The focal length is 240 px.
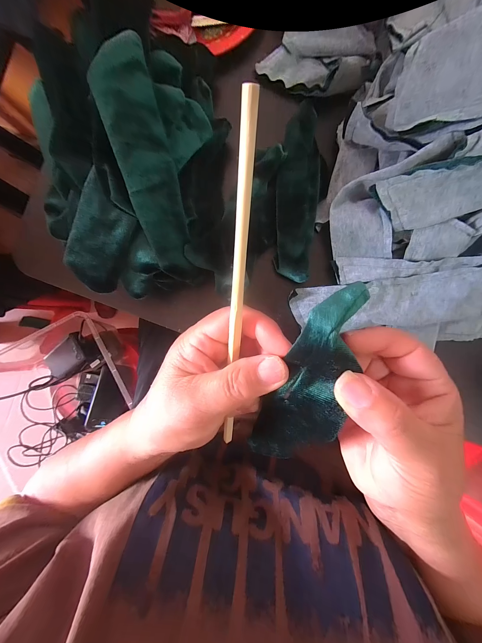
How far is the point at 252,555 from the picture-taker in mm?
168

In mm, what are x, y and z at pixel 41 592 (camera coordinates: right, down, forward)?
(-125, 169, 147)

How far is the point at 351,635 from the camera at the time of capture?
0.459ft

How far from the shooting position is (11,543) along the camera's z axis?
18.7cm

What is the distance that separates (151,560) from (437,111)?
36.6 cm

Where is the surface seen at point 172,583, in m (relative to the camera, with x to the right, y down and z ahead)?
(-0.043, 0.165, 0.148)

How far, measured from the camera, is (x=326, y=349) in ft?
0.389

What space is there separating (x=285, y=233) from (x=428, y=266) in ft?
0.468

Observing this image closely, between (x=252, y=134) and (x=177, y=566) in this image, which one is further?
(x=177, y=566)

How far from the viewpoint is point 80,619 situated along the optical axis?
0.127 meters

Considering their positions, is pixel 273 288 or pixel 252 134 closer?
pixel 252 134

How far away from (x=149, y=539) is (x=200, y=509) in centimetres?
3.7

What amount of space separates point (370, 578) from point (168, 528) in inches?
5.56

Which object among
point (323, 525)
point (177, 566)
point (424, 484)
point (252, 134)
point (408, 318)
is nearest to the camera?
point (252, 134)

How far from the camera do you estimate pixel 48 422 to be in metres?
0.628

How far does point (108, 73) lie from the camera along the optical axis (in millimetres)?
163

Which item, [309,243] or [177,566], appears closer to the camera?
[177,566]

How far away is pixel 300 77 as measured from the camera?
0.814 feet

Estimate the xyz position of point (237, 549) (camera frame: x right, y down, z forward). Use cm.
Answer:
(-0.2, 16.2, 16.8)

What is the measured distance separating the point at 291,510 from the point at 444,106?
319mm

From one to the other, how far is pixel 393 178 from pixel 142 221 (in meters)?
0.209

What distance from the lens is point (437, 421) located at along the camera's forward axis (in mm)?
130

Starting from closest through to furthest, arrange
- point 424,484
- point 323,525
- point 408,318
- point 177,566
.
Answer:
point 424,484 < point 177,566 < point 323,525 < point 408,318
